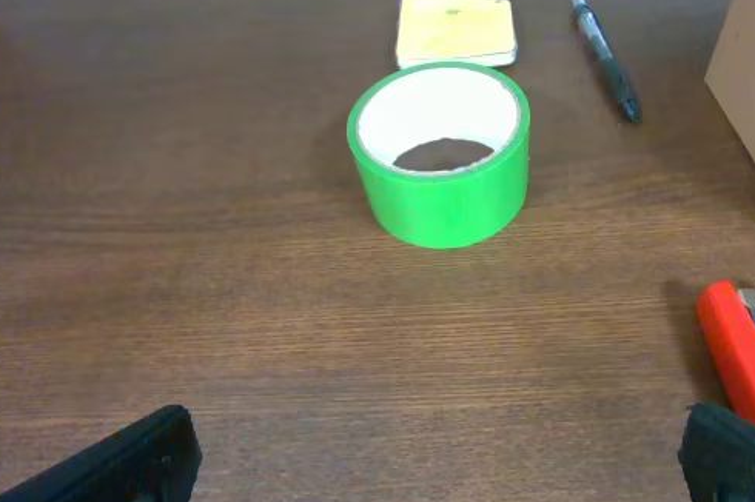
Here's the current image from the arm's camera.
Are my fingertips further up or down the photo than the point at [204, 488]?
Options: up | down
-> up
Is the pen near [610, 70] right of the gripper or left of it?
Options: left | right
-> right
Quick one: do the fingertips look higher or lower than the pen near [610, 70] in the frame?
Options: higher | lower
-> lower
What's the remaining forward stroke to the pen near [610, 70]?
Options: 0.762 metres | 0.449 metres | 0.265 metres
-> 0.265 metres
